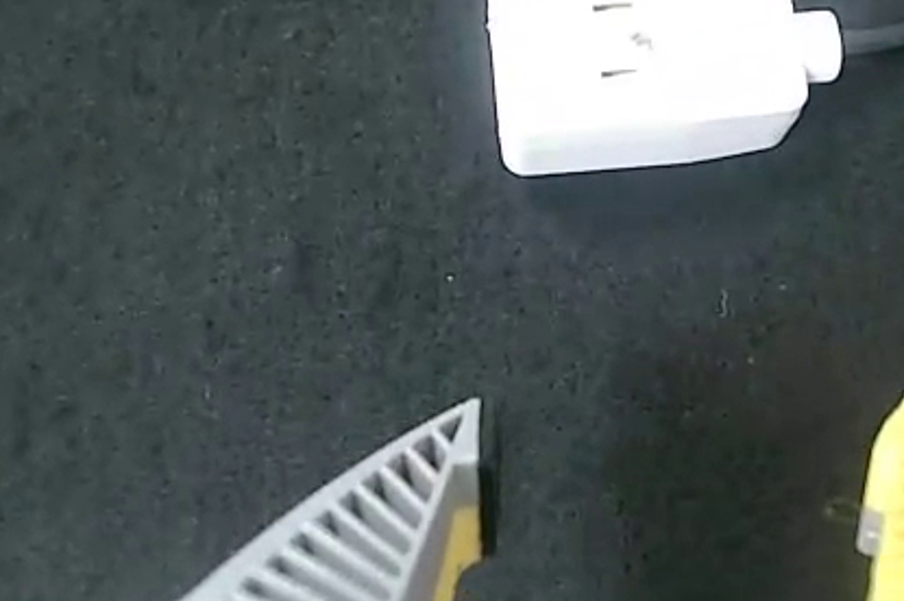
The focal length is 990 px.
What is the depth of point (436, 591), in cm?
10.2
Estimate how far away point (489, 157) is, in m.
0.177
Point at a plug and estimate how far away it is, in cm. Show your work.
Position in the image: (665, 59)
Edges: (494, 74), (841, 47)
Span in pixels = sqrt((841 - 494)^2 + (74 - 47)^2) = 348 px
Actual span: about 5.6 cm
Depth = focal length * actual span / span in pixels = 990 * 5.6 / 348 = 15.9 cm
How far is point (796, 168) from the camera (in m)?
0.168
